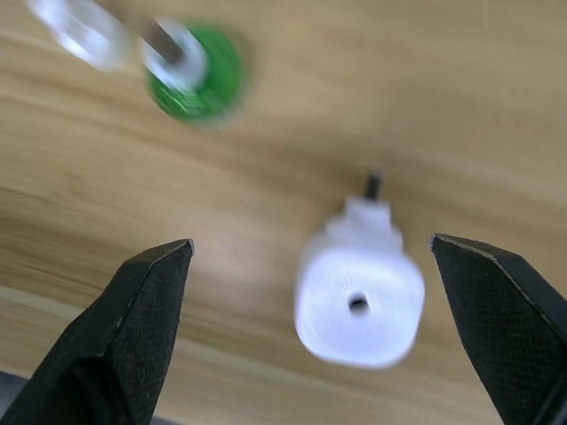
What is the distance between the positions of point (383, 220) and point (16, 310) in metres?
0.206

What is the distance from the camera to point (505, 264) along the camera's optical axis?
0.072 metres

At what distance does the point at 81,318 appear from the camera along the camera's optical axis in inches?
2.48

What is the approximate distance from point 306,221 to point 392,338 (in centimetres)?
6.7

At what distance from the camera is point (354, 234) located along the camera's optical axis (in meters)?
0.146

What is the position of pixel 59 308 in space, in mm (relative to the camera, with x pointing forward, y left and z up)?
(192, 127, -52)

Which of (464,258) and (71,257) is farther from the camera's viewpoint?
(71,257)

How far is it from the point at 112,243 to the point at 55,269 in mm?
38

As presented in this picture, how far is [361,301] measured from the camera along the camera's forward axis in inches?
5.50

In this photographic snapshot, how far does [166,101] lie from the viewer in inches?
5.72

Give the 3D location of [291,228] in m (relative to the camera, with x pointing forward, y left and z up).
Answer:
(0.178, -0.003, -0.007)

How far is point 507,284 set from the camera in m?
0.069

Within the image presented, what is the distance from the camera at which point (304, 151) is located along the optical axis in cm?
17.2

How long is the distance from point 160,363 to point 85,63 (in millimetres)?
159

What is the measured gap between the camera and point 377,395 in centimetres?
18.9

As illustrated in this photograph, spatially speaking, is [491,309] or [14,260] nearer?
[491,309]

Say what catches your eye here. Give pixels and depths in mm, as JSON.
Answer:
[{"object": "heater", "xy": [360, 299], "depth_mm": 139}]

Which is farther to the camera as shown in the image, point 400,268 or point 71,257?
point 71,257
